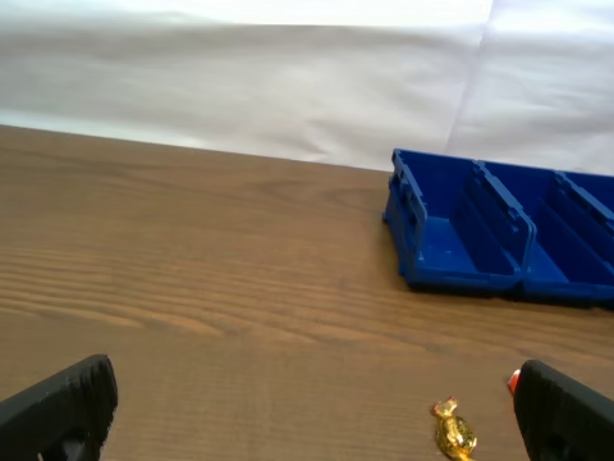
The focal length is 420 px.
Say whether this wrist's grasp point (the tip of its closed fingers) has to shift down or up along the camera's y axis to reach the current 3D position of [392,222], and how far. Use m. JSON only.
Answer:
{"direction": "up", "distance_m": 0.045}

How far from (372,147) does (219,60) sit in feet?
0.780

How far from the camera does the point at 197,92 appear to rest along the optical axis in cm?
55.6

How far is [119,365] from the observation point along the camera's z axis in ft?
0.921

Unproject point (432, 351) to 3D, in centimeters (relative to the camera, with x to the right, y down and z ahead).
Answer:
(10.0, 9.6, 32.8)

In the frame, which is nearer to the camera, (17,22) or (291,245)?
(291,245)

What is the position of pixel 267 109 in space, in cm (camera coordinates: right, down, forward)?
(-5.3, -16.5, 56.6)

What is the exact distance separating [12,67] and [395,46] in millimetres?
502

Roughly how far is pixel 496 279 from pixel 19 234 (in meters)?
0.437

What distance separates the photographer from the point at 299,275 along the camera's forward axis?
0.386 meters

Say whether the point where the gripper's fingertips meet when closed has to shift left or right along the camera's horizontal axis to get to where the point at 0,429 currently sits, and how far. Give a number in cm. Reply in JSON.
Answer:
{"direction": "left", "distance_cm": 5.1}

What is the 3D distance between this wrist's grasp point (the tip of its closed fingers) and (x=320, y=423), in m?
0.189

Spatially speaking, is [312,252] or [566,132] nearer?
[312,252]

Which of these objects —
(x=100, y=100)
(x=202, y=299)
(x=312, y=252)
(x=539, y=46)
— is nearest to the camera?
(x=202, y=299)

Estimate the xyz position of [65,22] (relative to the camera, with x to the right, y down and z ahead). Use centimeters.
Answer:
(-30.1, -26.0, 51.4)

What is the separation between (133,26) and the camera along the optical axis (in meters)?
0.515

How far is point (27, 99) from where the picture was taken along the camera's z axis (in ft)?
1.855

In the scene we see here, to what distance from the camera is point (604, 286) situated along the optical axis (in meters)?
0.372

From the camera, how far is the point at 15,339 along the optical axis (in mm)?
287

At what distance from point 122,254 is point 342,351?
21.8cm

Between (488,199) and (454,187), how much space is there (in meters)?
0.062

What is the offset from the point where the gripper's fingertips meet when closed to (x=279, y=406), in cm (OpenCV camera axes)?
(-1.8, 7.9, 17.4)

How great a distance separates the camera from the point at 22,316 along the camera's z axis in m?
0.304

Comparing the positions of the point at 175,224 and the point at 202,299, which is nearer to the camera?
the point at 202,299

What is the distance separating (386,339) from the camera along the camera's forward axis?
0.333 metres

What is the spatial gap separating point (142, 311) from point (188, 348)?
54 millimetres

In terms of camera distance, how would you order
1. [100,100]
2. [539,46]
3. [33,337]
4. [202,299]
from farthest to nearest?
1. [100,100]
2. [539,46]
3. [202,299]
4. [33,337]
